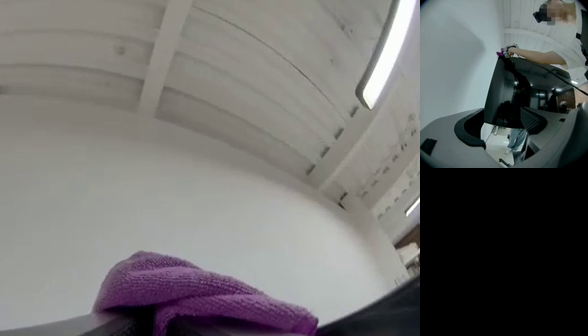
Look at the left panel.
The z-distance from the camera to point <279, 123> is 143 centimetres.
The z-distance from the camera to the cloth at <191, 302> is 7 centimetres.
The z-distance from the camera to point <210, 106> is 122 centimetres.
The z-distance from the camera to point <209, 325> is 6 centimetres.
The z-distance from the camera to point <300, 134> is 154 centimetres.
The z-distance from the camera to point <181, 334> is 6 centimetres.
